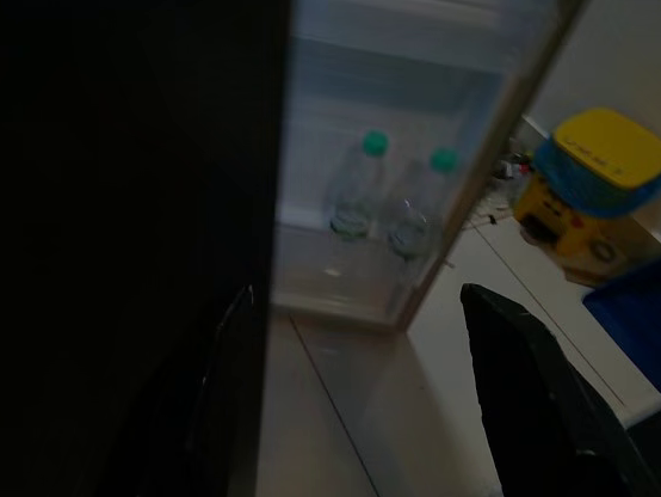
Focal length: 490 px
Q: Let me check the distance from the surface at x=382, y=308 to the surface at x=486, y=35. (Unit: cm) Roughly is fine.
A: 55 centimeters.
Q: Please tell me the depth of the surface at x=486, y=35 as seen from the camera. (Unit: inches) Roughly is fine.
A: 21 inches.
